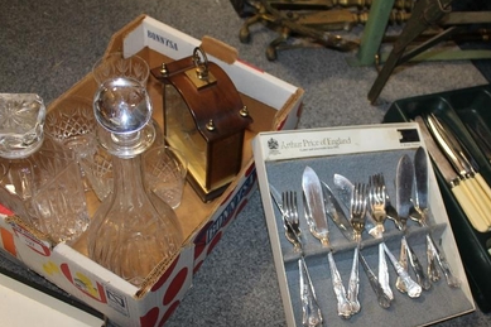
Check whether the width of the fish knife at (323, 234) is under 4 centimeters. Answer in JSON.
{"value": true}

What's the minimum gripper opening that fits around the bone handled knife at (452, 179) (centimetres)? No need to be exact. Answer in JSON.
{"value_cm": 2}

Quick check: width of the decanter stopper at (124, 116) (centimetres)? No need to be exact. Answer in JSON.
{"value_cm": 6}

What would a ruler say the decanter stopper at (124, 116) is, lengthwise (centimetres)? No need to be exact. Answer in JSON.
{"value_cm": 8}

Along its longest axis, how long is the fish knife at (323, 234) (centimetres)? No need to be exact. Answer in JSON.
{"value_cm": 20}

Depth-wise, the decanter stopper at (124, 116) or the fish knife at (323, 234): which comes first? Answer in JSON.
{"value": "decanter stopper"}

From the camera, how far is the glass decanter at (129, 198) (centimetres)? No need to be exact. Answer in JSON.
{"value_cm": 97}

